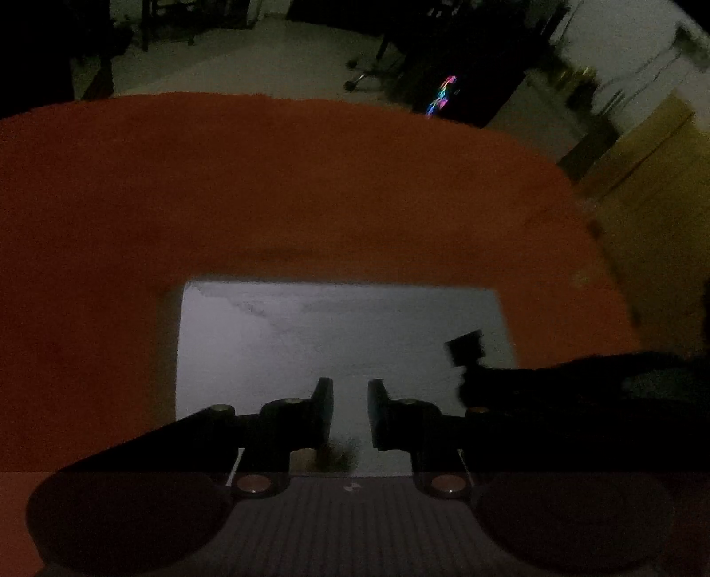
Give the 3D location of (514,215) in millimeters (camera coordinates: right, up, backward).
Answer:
(296, 170, -544)

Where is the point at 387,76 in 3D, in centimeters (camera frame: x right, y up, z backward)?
(20.1, 135.3, -158.8)

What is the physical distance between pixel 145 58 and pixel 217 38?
1.724 ft

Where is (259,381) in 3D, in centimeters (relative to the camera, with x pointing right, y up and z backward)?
(-8.4, -6.5, -28.5)

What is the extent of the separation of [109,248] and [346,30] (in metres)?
2.867

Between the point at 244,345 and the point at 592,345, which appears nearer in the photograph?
the point at 244,345

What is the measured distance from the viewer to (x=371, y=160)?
481 millimetres

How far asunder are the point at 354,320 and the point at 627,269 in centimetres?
80.4

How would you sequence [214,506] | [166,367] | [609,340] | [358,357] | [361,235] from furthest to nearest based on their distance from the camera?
1. [609,340]
2. [361,235]
3. [358,357]
4. [166,367]
5. [214,506]

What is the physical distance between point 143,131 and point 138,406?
39.8 centimetres

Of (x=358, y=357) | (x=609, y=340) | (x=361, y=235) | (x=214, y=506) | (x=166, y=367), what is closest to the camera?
(x=214, y=506)

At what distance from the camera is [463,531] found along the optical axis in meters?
0.045

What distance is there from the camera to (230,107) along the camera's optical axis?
447 mm

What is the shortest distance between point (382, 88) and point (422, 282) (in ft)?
5.619

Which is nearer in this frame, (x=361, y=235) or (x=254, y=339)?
(x=254, y=339)

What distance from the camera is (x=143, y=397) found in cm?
24.6

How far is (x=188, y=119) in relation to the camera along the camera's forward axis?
409mm

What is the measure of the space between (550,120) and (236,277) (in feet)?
3.516

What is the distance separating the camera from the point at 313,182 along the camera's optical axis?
0.422 m

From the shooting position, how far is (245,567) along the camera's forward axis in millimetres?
36

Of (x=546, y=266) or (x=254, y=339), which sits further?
(x=546, y=266)

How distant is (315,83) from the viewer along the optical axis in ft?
4.768

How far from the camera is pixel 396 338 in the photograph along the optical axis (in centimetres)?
33.5
